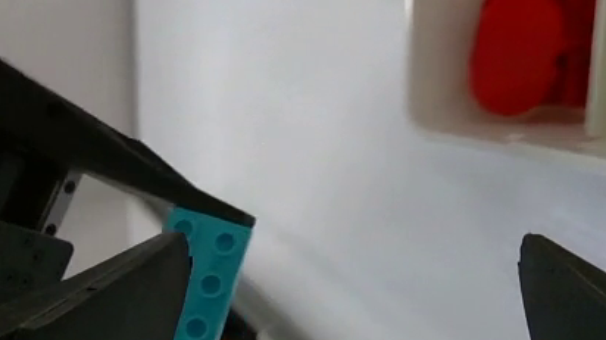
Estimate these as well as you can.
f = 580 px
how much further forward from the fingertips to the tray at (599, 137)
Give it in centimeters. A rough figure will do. Roughly 9 cm
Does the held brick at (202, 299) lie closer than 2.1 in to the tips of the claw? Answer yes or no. No
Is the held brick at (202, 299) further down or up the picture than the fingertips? Down
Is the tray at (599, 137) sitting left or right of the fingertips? Right
